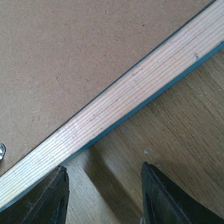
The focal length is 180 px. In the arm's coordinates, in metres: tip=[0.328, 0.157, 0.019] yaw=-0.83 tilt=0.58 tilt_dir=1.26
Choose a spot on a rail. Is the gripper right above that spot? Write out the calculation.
Rail: pixel (108, 112)
Where the gripper would land: (109, 171)
Error right in the image ≈ 0.001 m
Error up in the image ≈ 0.033 m
Image right, in the arm's axes = (cos(yaw), sin(yaw)) = (cos(-0.83), sin(-0.83)) = (0.675, -0.738)
Image up, in the arm's axes = (-sin(yaw), cos(yaw)) = (0.738, 0.675)
Move = error right × image right + error up × image up = 0.001 × (0.675, -0.738) + 0.033 × (0.738, 0.675) = (0.025, 0.022) m
Target = tip + move = (0.328, 0.157) + (0.025, 0.022) = (0.353, 0.179) m
Distance to move = √(0.025² + 0.022²) = 0.033 m
Lined up (within 0.02 m)? 0.033 ≥ 0.02, so no
